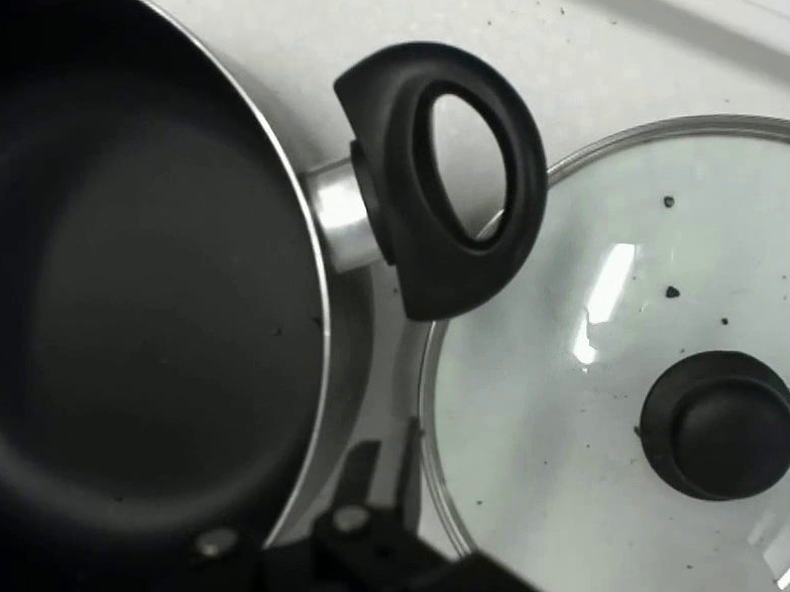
Pushing it away from the image centre, which direction does the lid go: right or left?
right
Is the pixel column number of the lid lower than that of the image's centre column?
no
